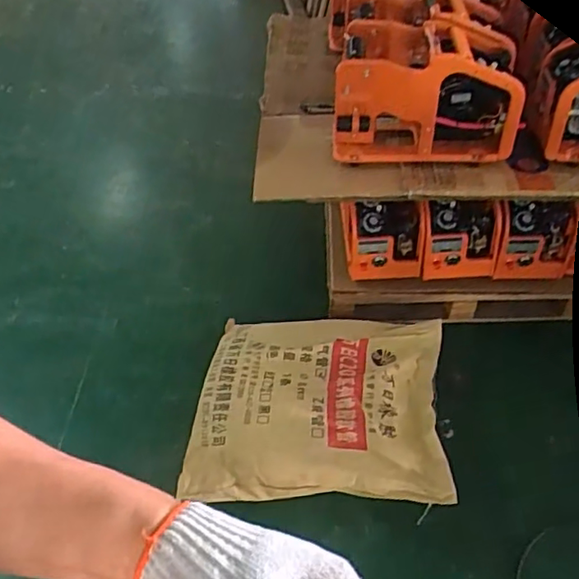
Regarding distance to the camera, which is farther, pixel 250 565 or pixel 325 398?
pixel 325 398

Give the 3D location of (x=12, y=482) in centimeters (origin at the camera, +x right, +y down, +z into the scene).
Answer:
(-13.7, 9.5, 29.9)

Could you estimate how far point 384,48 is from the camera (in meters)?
1.664

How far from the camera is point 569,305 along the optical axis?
1.657 metres

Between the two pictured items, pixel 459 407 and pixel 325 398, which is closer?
pixel 325 398

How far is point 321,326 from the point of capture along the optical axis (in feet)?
5.270

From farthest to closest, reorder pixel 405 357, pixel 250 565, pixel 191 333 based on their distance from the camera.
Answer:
pixel 191 333, pixel 405 357, pixel 250 565

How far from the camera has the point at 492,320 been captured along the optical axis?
1.712 m

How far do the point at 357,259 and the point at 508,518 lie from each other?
2.391 ft

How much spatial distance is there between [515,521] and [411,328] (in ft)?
1.668

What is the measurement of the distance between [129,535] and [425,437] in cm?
113.6

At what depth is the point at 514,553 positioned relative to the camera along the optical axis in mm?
1331

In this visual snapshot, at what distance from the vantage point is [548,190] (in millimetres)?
1447

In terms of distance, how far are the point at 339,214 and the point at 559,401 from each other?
729 millimetres

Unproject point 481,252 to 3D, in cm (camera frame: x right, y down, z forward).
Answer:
(50.2, -9.8, 158.4)

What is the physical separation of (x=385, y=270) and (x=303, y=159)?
0.371 meters

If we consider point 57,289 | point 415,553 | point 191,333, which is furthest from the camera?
point 57,289

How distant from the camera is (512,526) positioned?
1.370 m

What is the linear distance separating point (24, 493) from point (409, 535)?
125.3cm

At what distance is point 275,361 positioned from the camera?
151.8 cm

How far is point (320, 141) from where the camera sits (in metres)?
1.631

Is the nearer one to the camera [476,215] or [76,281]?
[476,215]

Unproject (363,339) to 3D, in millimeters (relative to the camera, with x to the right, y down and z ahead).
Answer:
(190, 127, 1543)
